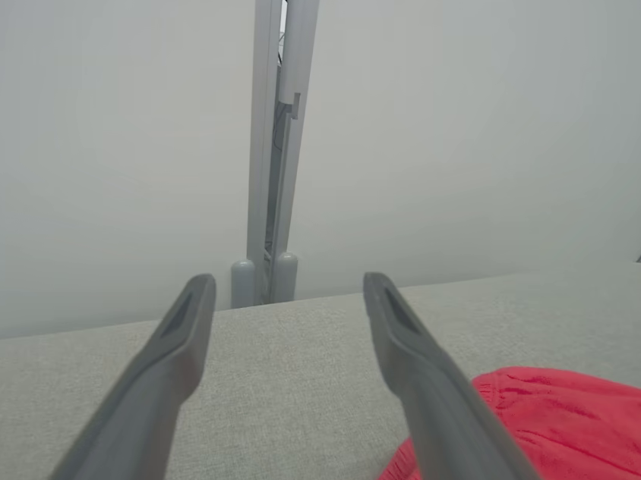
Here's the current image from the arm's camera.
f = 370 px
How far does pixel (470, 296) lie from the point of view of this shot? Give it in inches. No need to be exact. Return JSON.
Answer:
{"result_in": 17}
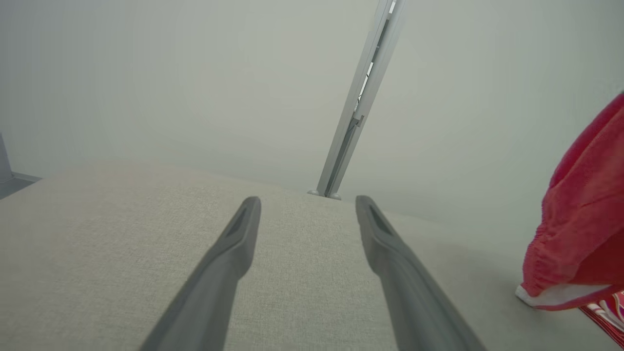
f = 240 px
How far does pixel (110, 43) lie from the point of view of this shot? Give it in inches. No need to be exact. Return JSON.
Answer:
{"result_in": 22}
